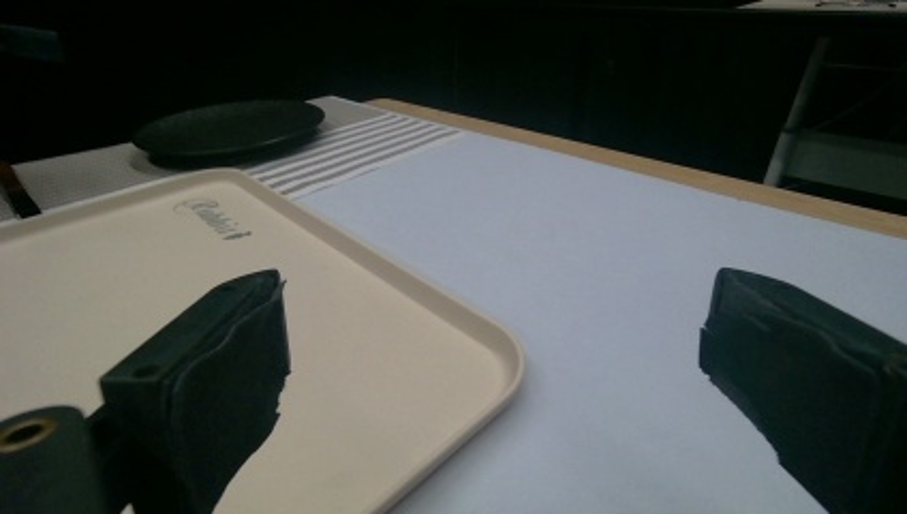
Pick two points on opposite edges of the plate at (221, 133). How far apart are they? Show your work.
True span ≈ 19.3 cm
Edges: (136, 144), (318, 123)
Span in the image = √((318 - 136)² + (144 - 123)²) = 183 px
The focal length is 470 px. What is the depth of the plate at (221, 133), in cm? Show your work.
Depth = focal length · true span / span in the image = 470 · 19.3 / 183 = 49.6 cm
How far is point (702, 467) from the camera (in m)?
0.182
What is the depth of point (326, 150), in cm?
50.6
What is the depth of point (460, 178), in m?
0.433
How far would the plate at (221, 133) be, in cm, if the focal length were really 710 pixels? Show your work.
Depth = focal length · true span / span in the image = 710 · 19.3 / 183 = 74.9 cm
